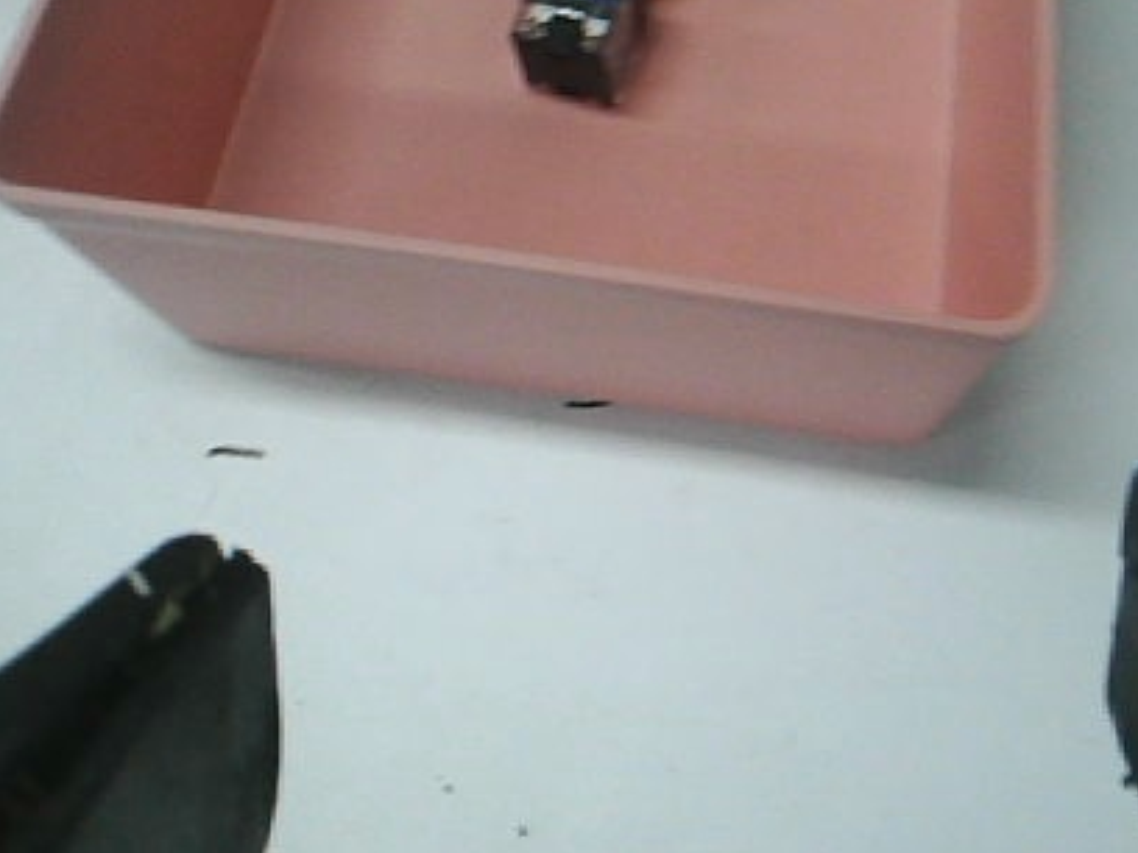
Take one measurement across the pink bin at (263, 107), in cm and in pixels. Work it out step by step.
Physical size: about 23.8 cm
Edge pixels: (29, 26), (1052, 26)
Size in the image = 1052 - 29 = 1023 px
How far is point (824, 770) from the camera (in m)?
0.34
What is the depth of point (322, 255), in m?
0.30
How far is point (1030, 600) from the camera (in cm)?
35.8
